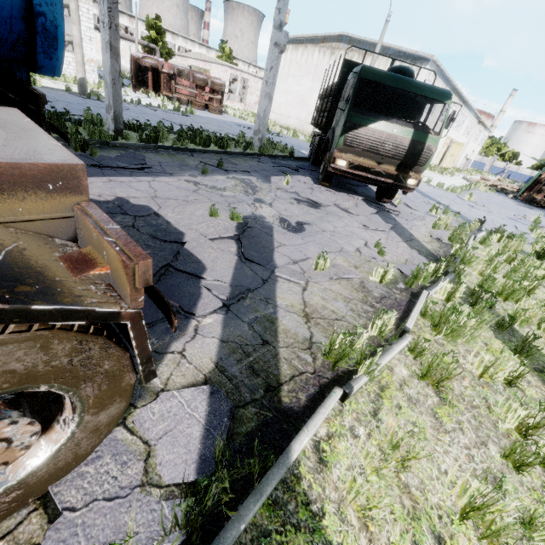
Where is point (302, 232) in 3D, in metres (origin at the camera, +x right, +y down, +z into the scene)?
(0.65, -0.86, 5.90)

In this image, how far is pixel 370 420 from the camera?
2465 millimetres

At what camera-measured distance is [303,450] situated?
2109 millimetres

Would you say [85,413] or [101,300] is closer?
[101,300]

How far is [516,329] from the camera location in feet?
14.9

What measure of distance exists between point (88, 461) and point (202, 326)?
1.42 meters

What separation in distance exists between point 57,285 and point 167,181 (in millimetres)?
6131

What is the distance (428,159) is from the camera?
26.9 ft

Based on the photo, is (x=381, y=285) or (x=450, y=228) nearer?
(x=381, y=285)

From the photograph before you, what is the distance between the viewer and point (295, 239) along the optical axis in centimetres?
550

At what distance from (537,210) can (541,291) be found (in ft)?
74.4

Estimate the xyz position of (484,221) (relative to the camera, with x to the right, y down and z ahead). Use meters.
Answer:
(8.48, -2.03, 10.92)

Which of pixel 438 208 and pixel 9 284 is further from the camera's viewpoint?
pixel 438 208

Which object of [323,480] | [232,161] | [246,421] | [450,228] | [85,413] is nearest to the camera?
[85,413]

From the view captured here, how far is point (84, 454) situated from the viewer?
1628mm

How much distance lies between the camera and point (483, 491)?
6.23 feet

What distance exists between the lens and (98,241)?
53.2 inches

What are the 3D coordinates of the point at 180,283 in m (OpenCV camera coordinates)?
(-1.14, 0.13, 3.41)

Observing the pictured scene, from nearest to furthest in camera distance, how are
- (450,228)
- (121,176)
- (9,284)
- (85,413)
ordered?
(9,284), (85,413), (121,176), (450,228)

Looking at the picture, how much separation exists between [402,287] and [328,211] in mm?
3571

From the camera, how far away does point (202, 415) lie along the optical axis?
2.06 m

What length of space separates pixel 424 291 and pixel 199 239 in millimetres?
3828

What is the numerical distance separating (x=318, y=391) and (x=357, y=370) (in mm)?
597
